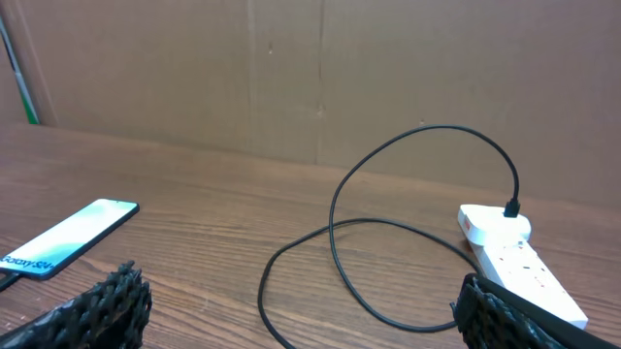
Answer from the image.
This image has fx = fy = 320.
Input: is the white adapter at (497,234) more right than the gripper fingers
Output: yep
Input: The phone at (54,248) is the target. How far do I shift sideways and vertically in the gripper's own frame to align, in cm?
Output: 30.8 cm to the left, 16.9 cm down.
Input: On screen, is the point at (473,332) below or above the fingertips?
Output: Below.
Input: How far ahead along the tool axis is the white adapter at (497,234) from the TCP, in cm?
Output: Approximately 23.8 cm.
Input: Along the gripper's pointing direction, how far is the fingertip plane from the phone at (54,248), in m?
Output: 0.231 m forward.
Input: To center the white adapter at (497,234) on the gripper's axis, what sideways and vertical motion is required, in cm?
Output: 22.4 cm to the right, 14.9 cm down.
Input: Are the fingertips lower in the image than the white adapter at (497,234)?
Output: Yep.
